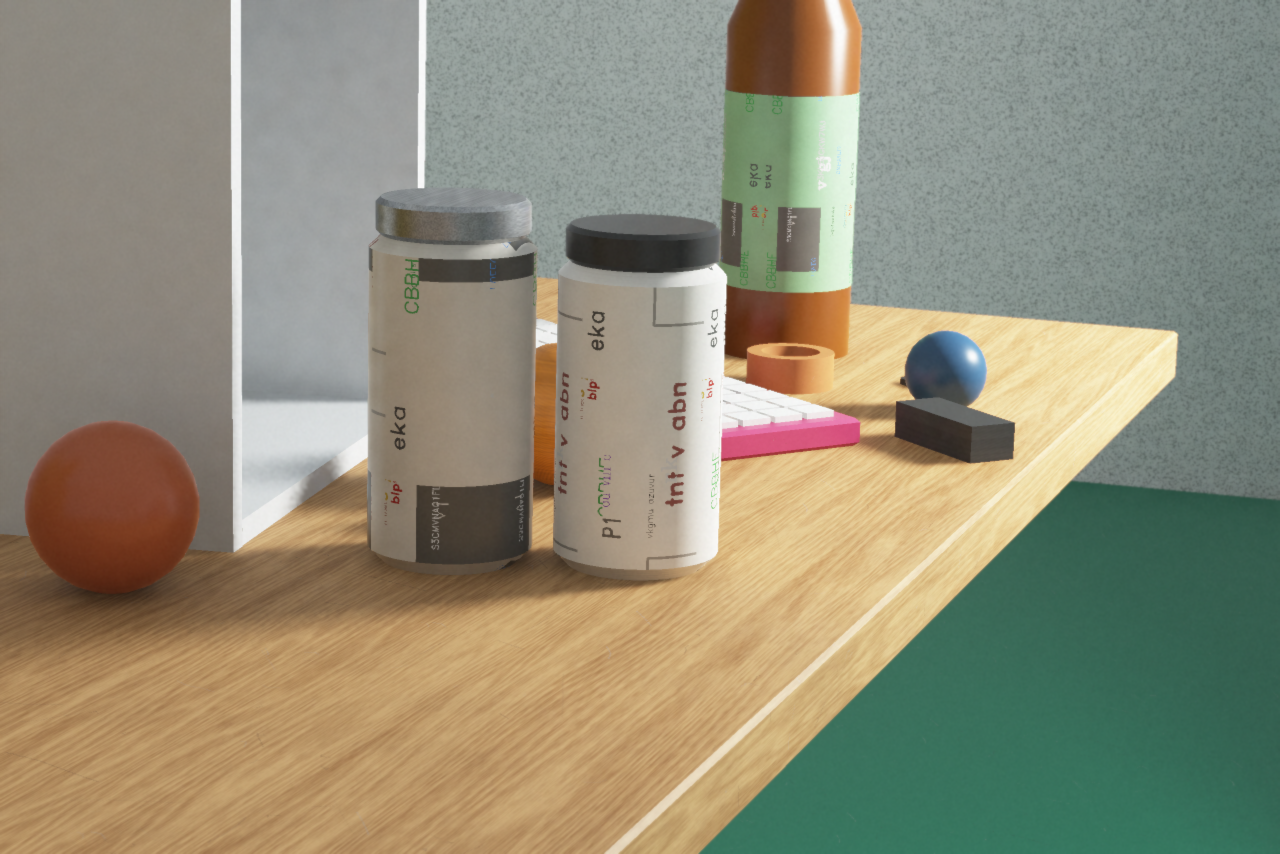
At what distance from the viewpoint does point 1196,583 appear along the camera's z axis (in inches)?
155.48

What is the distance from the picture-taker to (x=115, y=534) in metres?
1.067

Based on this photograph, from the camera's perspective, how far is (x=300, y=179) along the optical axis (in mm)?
1407

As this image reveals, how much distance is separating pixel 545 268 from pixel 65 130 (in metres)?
3.611

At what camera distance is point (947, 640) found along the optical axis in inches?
143.37

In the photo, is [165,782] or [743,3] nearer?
[165,782]

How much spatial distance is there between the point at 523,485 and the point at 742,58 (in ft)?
1.659

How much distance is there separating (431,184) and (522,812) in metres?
3.959

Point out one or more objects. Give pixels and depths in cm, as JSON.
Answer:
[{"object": "ball", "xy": [111, 507], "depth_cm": 106.5}]

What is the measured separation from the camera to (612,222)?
1.140m

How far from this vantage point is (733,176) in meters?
1.602

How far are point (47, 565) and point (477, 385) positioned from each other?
18.0 centimetres

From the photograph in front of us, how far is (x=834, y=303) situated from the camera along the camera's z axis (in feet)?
5.284

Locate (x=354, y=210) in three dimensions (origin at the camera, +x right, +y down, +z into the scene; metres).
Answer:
(-0.141, -0.107, 1.404)

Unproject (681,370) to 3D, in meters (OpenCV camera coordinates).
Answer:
(0.016, -0.022, 1.120)

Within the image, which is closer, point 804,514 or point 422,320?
point 422,320

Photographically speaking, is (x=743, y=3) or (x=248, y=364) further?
(x=743, y=3)

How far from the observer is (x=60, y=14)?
1134 millimetres
